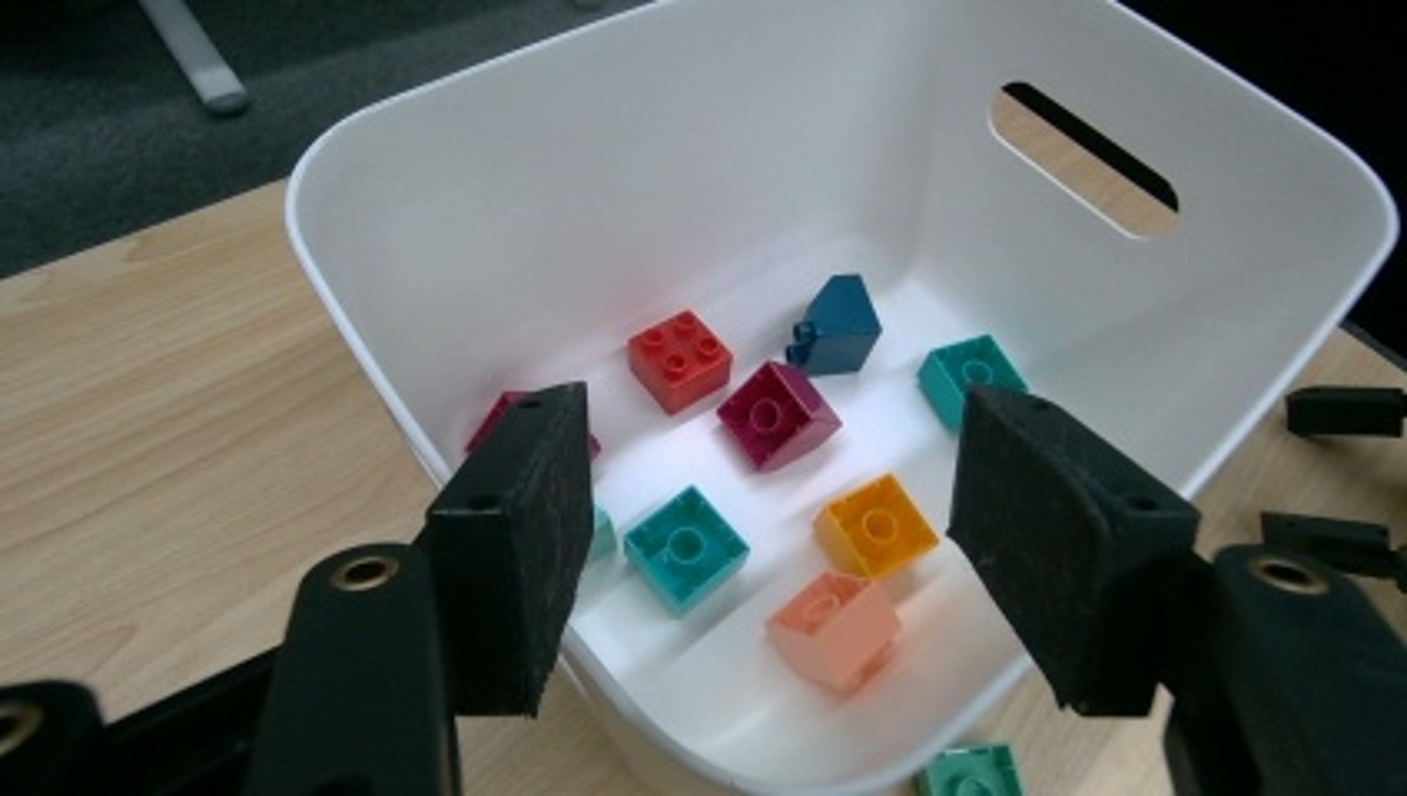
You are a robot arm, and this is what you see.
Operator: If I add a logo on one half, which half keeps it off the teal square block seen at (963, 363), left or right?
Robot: Left.
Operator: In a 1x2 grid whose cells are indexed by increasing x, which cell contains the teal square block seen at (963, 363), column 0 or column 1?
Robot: Column 1.
